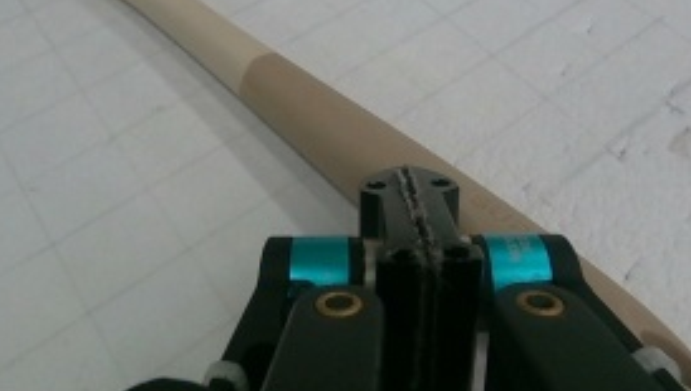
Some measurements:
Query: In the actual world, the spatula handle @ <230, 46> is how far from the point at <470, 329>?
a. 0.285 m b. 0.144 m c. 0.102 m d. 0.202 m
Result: c
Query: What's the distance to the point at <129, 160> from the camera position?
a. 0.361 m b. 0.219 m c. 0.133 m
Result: c
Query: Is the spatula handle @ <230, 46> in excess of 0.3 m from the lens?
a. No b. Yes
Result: a
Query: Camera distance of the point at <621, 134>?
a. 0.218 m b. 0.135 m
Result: b
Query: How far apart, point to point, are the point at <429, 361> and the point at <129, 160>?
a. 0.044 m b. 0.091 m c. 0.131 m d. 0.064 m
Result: b
